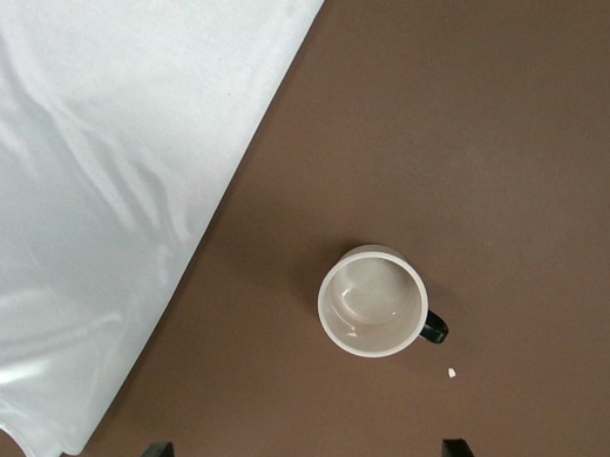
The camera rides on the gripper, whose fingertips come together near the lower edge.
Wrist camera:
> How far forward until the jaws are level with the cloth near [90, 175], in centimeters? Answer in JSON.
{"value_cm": 32.5}
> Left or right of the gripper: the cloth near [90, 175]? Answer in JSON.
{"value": "left"}
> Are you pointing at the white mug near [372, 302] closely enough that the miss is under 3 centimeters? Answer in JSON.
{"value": false}
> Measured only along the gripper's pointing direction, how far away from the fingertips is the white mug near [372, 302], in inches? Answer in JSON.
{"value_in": 12.3}
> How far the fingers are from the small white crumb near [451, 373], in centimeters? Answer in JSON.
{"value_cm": 34.8}
